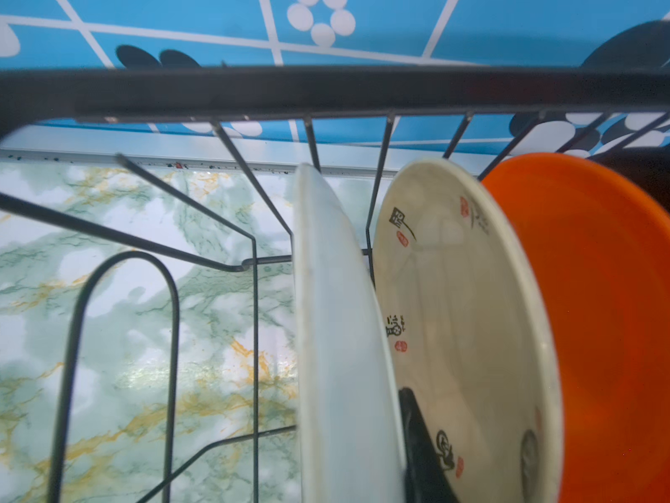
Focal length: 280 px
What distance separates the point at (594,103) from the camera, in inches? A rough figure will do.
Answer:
The depth is 3 inches.
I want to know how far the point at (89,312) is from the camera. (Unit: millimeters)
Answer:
215 millimeters.
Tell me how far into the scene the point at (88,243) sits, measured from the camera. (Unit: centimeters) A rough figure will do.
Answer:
22 centimeters or so.
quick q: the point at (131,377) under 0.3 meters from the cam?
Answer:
yep
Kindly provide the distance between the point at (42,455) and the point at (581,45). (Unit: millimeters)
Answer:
Approximately 411 millimeters.
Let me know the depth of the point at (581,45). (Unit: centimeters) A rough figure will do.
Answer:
About 16 centimeters from the camera.
